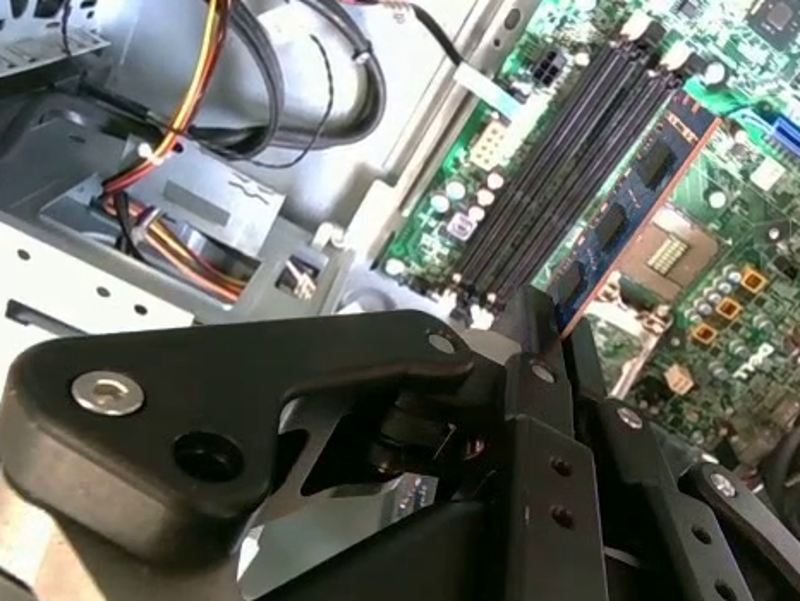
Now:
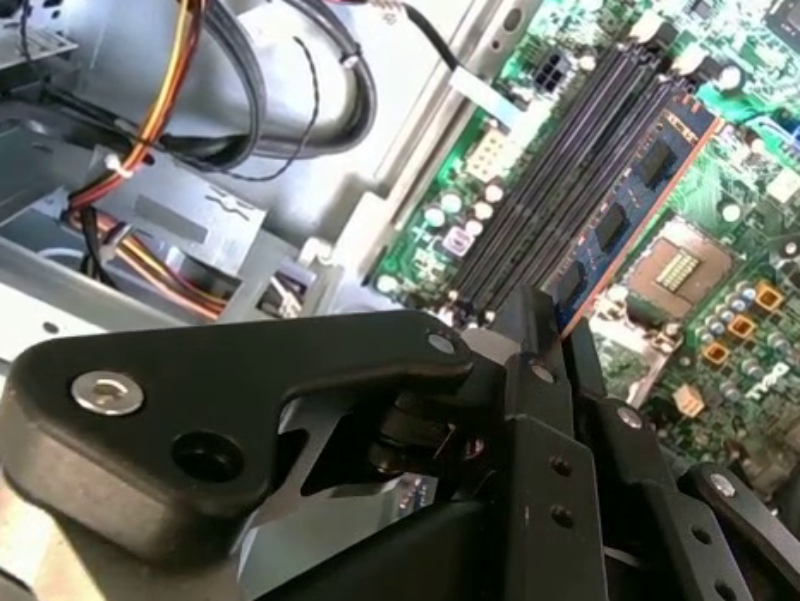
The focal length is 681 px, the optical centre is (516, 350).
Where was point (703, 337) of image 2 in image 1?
[691, 318]
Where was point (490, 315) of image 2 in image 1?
[491, 296]
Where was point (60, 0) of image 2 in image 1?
[95, 2]
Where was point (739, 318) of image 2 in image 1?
[725, 300]
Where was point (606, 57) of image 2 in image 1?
[600, 54]
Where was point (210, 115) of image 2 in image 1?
[231, 108]
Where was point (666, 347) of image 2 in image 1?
[658, 328]
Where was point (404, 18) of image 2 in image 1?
[412, 17]
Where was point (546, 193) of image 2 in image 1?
[544, 181]
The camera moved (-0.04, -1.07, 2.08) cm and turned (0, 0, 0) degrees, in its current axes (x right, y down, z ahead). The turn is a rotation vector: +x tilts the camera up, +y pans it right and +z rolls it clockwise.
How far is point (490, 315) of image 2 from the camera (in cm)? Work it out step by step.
Match in image 1: (491, 296)
Lens distortion: small
With the camera's turn undone = (491, 296) rotated by (0, 0, 0) degrees = (491, 296)
Parallax in y = 296 − 315 = -19 px
Pixels from centre = 296 − 350 = -54 px
Depth = (focal length × move down − pixels from centre × move ahead) / parallax = (681 × (-1.07) − (-54) × 2.08) / (-19) = (-728.67 − (-112.32)) / (-19) = -616.35 / (-19) = 32.4 cm
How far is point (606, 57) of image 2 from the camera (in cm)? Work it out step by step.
Match in image 1: (600, 54)
Lens distortion: small
With the camera's turn undone = (600, 54) rotated by (0, 0, 0) degrees = (600, 54)
Parallax in x = 600 − 606 = -6 px, too small to triangulate
Depth by eye ≈ 26.6 cm
